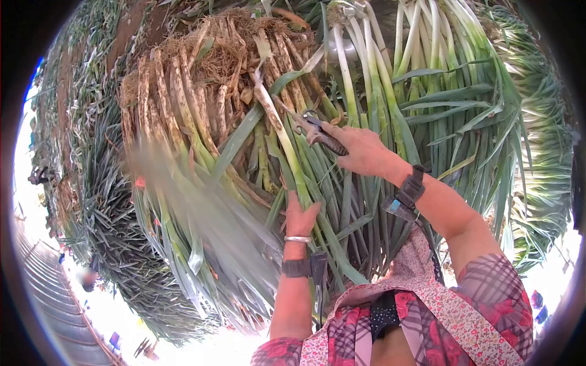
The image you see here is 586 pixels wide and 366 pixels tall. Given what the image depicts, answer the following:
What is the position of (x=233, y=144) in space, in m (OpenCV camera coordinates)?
(-0.150, -0.099, 0.398)

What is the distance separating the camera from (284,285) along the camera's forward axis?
33.7 centimetres

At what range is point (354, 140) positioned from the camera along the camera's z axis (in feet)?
0.998

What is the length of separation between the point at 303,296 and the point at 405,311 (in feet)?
0.689

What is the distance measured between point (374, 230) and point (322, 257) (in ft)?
0.809

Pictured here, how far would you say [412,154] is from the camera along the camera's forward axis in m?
0.423

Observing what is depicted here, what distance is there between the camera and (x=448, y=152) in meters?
0.384

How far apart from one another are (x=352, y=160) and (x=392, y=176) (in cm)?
7.6

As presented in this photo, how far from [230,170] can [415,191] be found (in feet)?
1.235

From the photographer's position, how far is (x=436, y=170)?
0.416m

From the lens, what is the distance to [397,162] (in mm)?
280

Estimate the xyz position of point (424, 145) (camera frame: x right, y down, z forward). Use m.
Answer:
(0.363, -0.124, 0.452)

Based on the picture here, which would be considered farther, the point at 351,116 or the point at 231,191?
the point at 351,116

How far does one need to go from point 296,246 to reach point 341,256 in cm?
12.4

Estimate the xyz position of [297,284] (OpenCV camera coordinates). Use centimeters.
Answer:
(-0.6, 19.2, 34.1)

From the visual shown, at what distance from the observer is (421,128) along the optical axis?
1.435ft

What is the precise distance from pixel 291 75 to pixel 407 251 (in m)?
0.583

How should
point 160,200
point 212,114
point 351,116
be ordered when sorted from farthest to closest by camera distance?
point 351,116 → point 212,114 → point 160,200

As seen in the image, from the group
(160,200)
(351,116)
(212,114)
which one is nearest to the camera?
(160,200)

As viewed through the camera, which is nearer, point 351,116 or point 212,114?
point 212,114

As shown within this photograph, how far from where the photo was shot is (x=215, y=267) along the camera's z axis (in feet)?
1.392

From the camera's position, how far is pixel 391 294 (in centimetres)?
25.9
